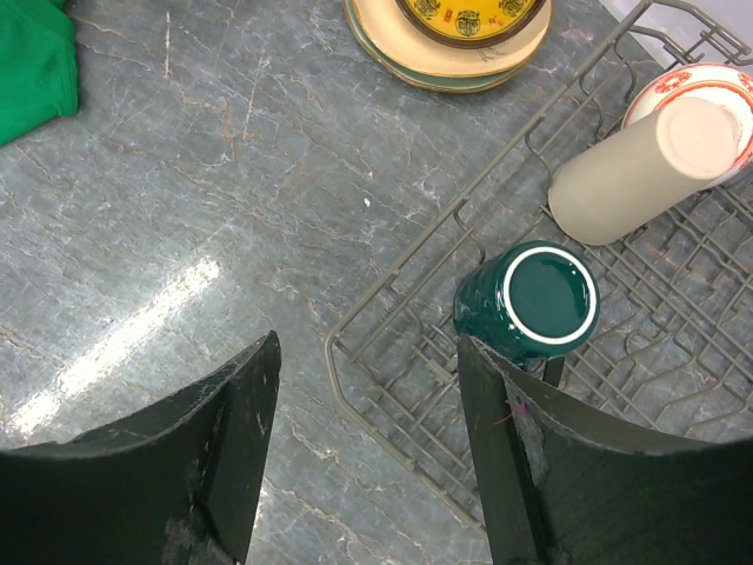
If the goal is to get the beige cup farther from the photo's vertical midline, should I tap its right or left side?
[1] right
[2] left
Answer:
2
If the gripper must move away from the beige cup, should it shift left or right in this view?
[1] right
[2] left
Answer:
2
